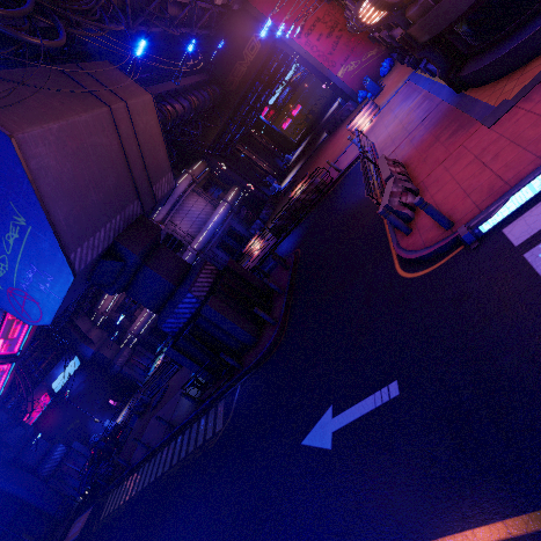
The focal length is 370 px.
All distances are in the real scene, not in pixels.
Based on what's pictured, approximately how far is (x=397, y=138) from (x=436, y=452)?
14.5 metres

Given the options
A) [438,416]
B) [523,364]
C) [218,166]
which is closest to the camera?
[523,364]

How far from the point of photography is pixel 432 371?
7.12m

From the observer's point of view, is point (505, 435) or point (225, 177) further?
point (225, 177)

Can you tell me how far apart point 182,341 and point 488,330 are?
1295 cm

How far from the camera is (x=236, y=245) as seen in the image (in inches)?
1449

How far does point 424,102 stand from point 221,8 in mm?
22327

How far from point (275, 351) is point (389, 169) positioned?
24.7 feet

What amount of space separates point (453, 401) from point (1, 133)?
1299 cm

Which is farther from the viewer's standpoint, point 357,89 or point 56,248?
point 357,89

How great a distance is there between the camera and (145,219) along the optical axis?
677 inches

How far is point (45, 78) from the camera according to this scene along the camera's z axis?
530 inches

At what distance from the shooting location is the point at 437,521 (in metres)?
5.34

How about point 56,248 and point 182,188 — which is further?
point 182,188

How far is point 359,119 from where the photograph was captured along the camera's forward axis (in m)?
24.7

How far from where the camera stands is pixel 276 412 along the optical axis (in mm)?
11012

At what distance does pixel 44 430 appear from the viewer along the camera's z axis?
34.6 m

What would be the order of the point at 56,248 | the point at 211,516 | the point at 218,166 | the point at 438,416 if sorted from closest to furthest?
1. the point at 438,416
2. the point at 211,516
3. the point at 56,248
4. the point at 218,166

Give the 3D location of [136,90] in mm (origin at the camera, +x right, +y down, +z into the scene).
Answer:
(-6740, -8940, 17771)

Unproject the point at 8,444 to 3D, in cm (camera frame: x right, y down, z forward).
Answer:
(-2201, 1458, 2921)

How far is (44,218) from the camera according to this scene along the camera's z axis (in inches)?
450

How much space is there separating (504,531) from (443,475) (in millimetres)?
1060

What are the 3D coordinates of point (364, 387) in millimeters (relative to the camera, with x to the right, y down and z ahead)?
(2013, 2570, 8428)
